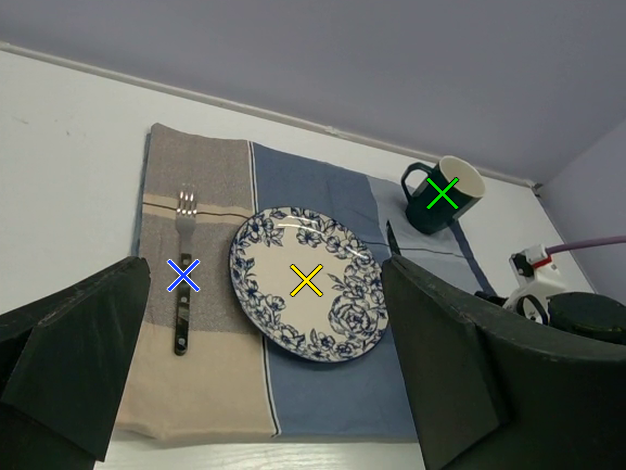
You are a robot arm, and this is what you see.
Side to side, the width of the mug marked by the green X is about twelve centimetres.
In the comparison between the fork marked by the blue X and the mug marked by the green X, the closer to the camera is the fork.
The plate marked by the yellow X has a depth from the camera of fifty-three centimetres.
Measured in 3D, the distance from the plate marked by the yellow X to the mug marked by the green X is twenty-five centimetres.
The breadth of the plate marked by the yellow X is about twenty-one centimetres.
